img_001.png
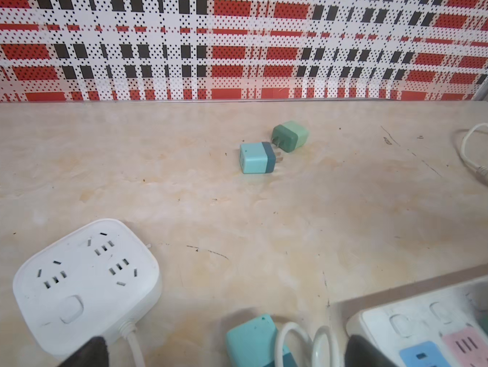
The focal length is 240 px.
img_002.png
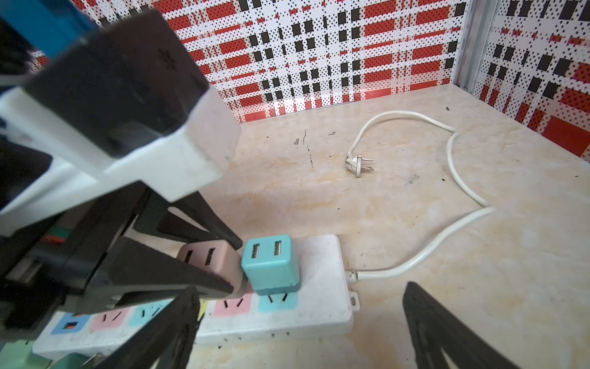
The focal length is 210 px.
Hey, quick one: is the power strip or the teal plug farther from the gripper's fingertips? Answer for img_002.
the power strip
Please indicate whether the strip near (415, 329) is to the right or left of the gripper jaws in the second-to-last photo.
right
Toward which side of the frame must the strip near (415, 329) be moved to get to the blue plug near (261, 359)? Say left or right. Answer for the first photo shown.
left
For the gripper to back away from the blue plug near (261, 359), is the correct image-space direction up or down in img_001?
up
